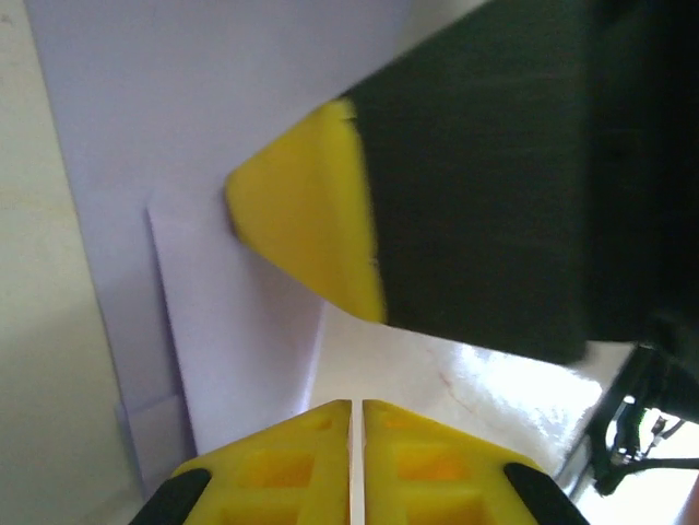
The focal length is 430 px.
checking depth order, the spot at pixel (625, 488) or the spot at pixel (185, 221) nearer the camera? Answer in a sentence. -> Comparing the spot at pixel (625, 488) with the spot at pixel (185, 221), the nearer to the camera is the spot at pixel (185, 221).
checking depth order, the spot at pixel (213, 151) or the spot at pixel (489, 70) nearer the camera? Answer in a sentence. -> Comparing the spot at pixel (213, 151) with the spot at pixel (489, 70), the nearer to the camera is the spot at pixel (489, 70).
Find the distance between the spot at pixel (185, 221) and the spot at pixel (625, 488). Report lengths in inches. Answer in a sentence. -> The 3D distance between the spot at pixel (185, 221) and the spot at pixel (625, 488) comes to 15.6 inches.
The spot at pixel (308, 135) — depth, in inches? Answer in a sentence. -> The z-distance from the camera to the spot at pixel (308, 135) is 2.4 inches.
Estimate how far the spot at pixel (213, 151) lies from the spot at pixel (308, 135) in the physical scene. Report lengths in inches. Answer in a sentence. -> As the crow flies, the spot at pixel (308, 135) to the spot at pixel (213, 151) is 1.3 inches.
distance from the spot at pixel (489, 70) to the spot at pixel (83, 462), in inches? Answer in a sentence. -> As the crow flies, the spot at pixel (489, 70) to the spot at pixel (83, 462) is 3.7 inches.
